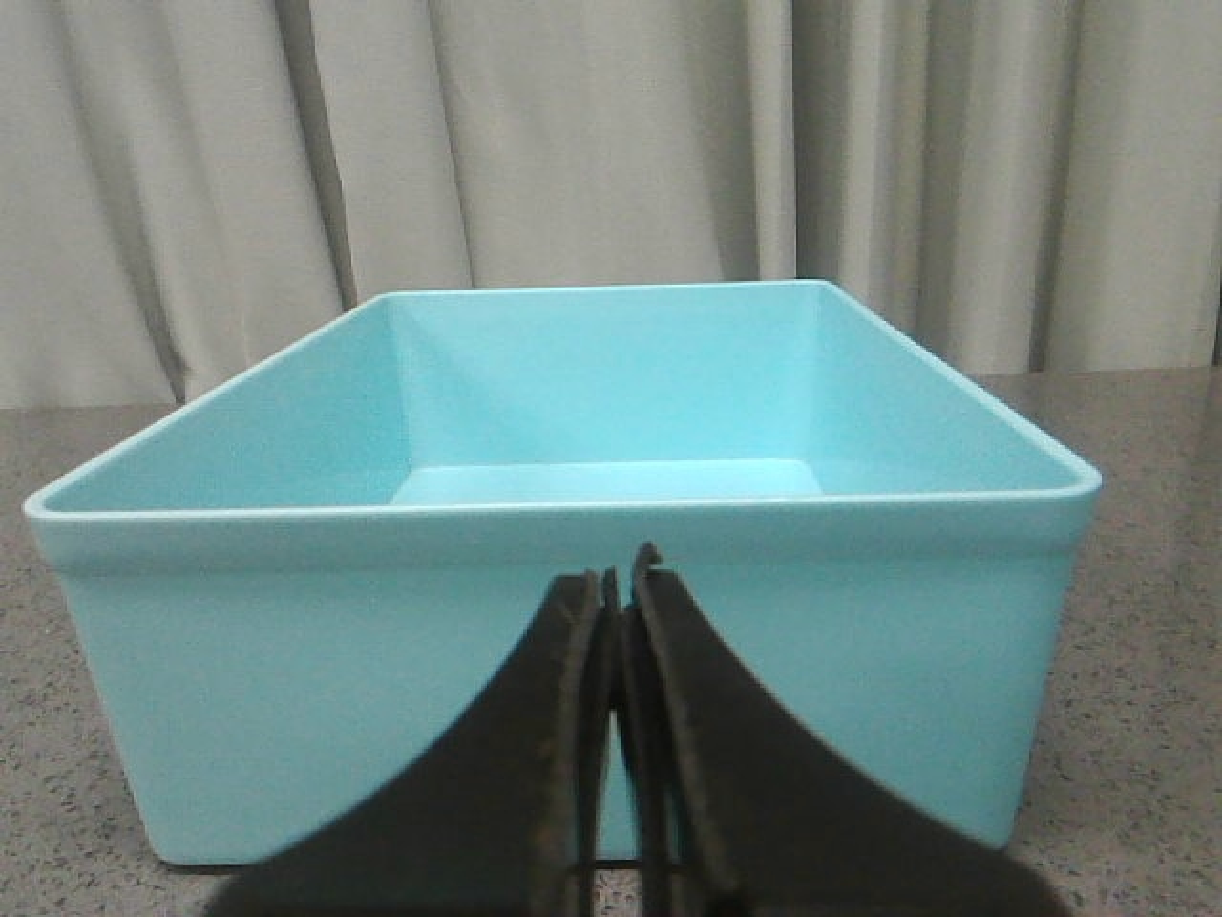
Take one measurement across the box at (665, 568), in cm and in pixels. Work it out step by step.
Real span ~ 22.0 cm
Opposite edges: (61, 583), (1071, 558)
Span in pixels = sqrt((1071 - 61)**2 + (583 - 558)**2) = 1010 px
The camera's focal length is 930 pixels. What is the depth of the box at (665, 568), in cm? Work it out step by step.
Distance = focal length * real span / span in pixels = 930 * 22.0 / 1010 = 20.3 cm
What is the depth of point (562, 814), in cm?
6.5
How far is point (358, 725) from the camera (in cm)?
22.2
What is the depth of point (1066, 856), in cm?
23.6
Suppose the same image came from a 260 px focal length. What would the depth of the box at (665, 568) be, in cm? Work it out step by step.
Distance = focal length * real span / span in pixels = 260 * 22.0 / 1010 = 5.7 cm
